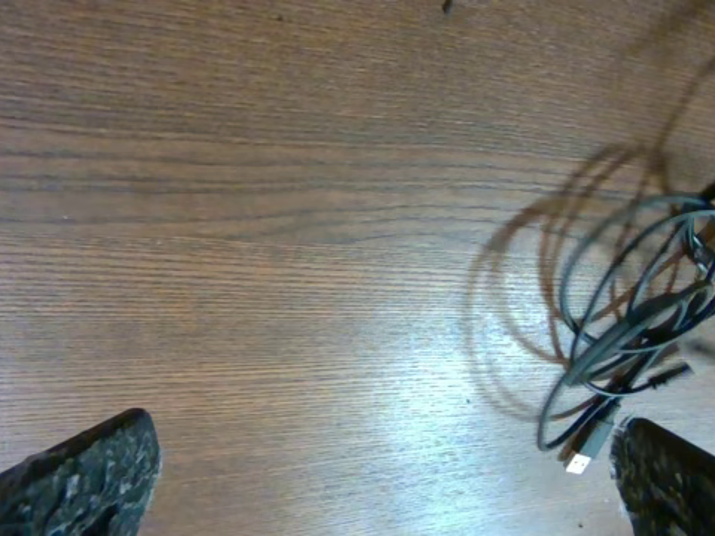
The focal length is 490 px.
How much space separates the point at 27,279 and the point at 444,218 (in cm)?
14.9

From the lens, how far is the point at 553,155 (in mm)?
200

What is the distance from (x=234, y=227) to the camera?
0.178 metres

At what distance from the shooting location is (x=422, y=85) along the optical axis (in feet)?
0.576

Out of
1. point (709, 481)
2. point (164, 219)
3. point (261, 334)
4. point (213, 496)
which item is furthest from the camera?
point (213, 496)

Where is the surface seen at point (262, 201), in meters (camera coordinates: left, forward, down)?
(0.033, 0.177, -0.024)

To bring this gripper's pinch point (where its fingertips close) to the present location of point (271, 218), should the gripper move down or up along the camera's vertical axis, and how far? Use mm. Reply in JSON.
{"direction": "up", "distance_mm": 52}

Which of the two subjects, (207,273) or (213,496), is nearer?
(207,273)

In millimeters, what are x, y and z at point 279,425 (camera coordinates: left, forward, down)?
(34, 215, 69)

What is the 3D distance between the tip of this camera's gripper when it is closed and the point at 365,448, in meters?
0.149

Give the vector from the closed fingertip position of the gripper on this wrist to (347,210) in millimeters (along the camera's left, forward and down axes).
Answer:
(10, 91, -56)

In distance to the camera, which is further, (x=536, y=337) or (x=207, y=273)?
(x=536, y=337)

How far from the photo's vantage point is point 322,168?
7.00 inches

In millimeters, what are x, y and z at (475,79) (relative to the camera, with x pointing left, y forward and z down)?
(-45, 179, -71)

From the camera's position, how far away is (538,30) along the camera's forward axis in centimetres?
17.8

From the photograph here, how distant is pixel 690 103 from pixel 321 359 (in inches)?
7.99

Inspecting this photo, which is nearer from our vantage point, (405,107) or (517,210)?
(405,107)

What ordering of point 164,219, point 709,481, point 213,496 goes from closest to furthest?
1. point 709,481
2. point 164,219
3. point 213,496

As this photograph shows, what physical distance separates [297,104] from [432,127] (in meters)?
0.051

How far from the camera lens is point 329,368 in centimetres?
21.1

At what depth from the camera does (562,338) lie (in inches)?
9.49

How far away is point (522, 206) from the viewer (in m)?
0.205

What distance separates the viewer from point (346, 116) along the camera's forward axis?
17.3 cm

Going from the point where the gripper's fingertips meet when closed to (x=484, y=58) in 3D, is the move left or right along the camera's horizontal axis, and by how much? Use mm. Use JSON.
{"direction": "right", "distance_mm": 41}

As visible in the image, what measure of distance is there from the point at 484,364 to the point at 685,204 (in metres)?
0.130

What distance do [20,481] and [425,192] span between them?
0.508 ft

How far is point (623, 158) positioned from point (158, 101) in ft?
0.624
